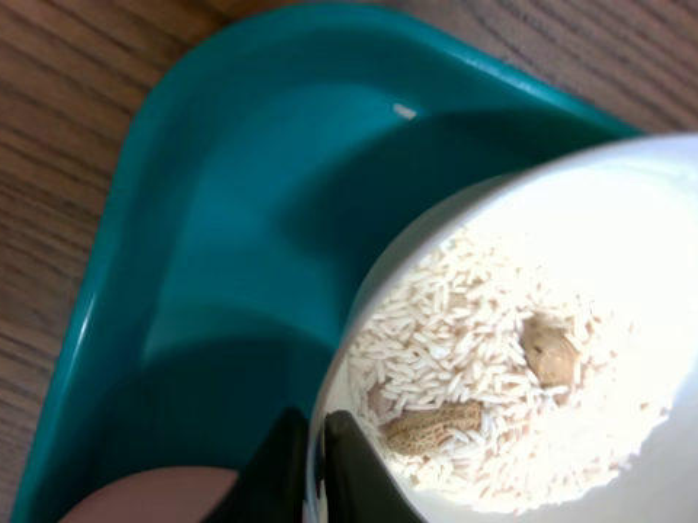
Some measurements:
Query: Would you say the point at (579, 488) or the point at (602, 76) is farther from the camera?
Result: The point at (579, 488).
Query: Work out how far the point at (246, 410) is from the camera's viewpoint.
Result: 138 mm.
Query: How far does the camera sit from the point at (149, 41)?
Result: 107 mm.
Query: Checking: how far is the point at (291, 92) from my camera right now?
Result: 110 mm.
